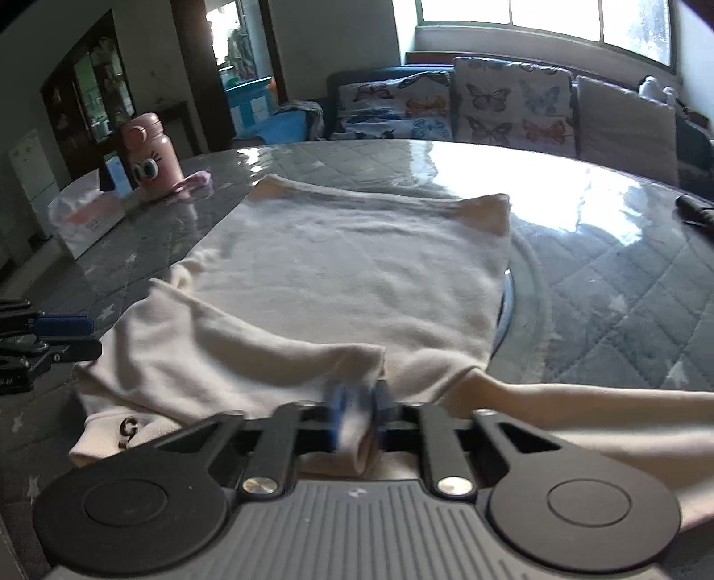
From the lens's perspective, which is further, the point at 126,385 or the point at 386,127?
the point at 386,127

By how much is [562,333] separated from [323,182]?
1.053ft

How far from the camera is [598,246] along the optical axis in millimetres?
243

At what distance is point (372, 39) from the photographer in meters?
1.437

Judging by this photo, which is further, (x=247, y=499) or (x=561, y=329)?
(x=561, y=329)

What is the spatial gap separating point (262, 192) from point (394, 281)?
0.221 meters

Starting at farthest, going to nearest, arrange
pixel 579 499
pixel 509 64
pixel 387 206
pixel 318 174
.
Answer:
pixel 509 64 → pixel 318 174 → pixel 387 206 → pixel 579 499

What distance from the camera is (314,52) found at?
157.4 centimetres

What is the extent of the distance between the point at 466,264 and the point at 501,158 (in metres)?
0.267

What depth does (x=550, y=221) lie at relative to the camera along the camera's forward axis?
277 millimetres

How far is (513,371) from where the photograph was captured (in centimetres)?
17.3

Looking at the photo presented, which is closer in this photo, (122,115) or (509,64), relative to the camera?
(509,64)

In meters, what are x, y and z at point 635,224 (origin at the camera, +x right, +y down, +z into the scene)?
(0.309, -0.095, 0.262)

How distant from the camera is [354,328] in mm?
213

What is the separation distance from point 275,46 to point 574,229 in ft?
7.313

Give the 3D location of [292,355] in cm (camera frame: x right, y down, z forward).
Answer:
(-3.8, 2.7, 19.1)

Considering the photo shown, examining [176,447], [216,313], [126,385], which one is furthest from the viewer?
[216,313]

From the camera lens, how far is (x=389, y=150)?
45.6 centimetres

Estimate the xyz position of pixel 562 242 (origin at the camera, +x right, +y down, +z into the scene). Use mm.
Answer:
(183, -59, 251)

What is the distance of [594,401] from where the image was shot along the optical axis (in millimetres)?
135

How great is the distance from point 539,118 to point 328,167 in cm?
140.2

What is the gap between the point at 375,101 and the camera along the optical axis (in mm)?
1474

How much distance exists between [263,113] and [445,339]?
375.0 centimetres
